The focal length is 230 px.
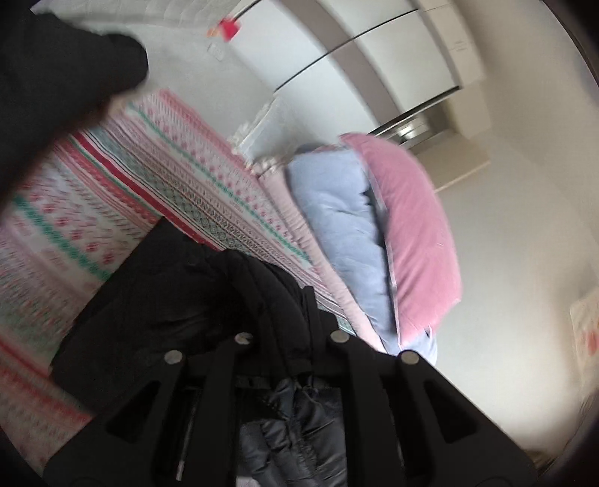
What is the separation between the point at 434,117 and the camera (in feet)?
7.643

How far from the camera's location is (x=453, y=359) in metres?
1.351

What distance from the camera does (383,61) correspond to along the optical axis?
1.483m

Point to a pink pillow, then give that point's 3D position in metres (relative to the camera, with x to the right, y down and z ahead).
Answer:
[412, 232], at (0.331, -0.014, 0.576)

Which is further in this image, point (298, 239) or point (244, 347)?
point (298, 239)

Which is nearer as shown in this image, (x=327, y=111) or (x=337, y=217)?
(x=337, y=217)

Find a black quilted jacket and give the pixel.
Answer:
(157, 300)

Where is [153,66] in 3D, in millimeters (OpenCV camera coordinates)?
(-357, -444, 397)

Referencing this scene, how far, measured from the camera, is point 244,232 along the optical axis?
476 mm

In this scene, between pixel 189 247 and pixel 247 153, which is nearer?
pixel 189 247

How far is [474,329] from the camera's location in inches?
52.97

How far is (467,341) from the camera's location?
1.341m

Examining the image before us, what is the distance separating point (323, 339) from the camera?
0.286 feet

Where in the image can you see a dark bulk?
(56, 75)

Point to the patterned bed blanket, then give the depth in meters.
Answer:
(169, 169), 0.367 meters

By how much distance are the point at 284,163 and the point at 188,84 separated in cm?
36.7

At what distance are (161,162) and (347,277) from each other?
0.523 meters

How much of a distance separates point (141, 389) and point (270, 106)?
1.102 m

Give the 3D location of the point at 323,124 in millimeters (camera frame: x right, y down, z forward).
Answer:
(309, -1082, 2031)

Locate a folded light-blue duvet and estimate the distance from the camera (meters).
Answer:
(337,225), 0.571 meters

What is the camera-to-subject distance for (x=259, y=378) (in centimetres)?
7.1

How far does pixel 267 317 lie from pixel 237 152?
556 mm
